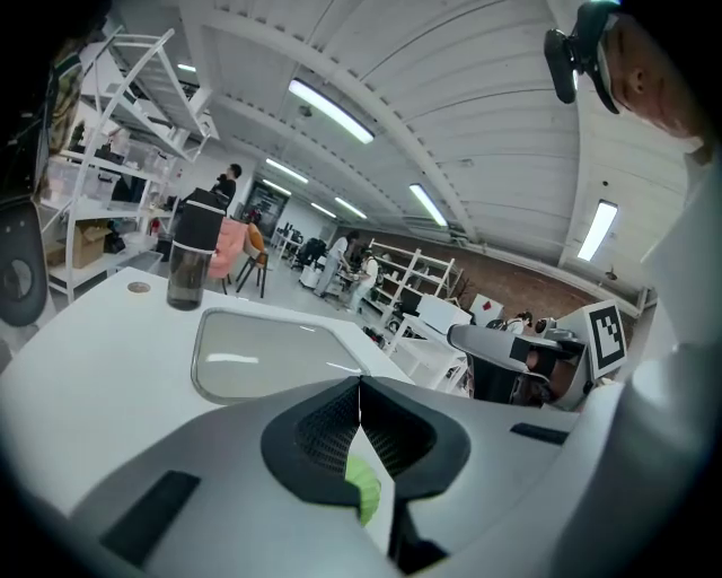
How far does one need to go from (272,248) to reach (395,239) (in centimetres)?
400.9

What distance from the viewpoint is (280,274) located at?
364.7 cm

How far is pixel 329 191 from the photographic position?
4.891 metres

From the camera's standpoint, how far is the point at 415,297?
389.9cm

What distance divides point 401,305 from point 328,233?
3.552 meters

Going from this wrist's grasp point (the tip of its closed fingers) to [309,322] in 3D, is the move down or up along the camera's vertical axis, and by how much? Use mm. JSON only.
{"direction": "down", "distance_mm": 53}

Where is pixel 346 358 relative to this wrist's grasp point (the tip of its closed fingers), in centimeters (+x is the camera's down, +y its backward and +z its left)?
(13.2, -33.0, 4.2)

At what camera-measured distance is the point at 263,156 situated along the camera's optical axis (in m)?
3.565

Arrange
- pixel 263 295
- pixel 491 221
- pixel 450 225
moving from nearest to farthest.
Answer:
pixel 263 295, pixel 491 221, pixel 450 225

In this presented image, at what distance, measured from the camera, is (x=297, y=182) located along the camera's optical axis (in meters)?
4.594

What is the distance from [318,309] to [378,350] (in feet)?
7.844

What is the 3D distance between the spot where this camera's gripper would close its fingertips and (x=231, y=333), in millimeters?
339

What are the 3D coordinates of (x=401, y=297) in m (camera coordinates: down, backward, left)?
(0.194, -4.223, -1.046)

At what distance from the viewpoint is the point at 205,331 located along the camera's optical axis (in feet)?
0.854

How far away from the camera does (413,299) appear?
3.907 m

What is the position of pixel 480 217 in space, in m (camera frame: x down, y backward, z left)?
(-1.421, -2.785, -2.356)

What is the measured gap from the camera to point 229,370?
222 mm

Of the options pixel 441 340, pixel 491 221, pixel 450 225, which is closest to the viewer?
pixel 441 340

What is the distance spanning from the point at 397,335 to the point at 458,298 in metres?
2.669

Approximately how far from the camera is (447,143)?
5.377 feet

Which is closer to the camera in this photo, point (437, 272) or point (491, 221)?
point (491, 221)

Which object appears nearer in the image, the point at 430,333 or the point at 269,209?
the point at 430,333

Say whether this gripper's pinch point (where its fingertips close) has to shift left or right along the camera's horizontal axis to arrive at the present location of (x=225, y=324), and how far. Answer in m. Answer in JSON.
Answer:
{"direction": "left", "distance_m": 0.303}

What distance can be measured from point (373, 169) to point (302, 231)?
3.236 metres

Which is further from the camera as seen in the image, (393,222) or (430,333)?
(393,222)

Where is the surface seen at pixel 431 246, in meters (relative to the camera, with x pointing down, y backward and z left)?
(-1.171, -4.344, -1.948)

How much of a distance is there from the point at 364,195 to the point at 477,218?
117.87 inches
